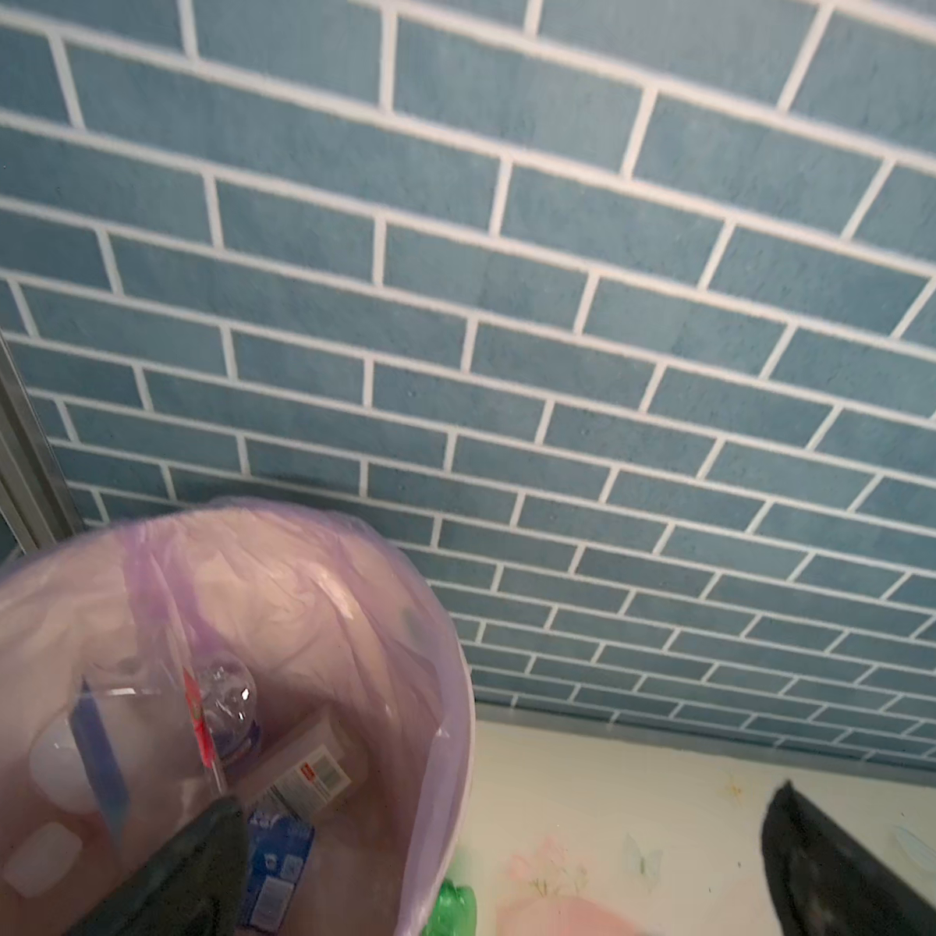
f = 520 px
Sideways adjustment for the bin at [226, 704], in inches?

8 inches left

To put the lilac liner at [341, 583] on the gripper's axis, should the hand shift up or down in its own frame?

down

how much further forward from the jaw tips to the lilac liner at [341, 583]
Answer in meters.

0.24 meters

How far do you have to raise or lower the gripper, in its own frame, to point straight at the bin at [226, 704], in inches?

8 inches down

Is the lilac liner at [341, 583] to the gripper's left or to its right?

left

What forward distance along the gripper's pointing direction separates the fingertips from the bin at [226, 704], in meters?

0.22 meters

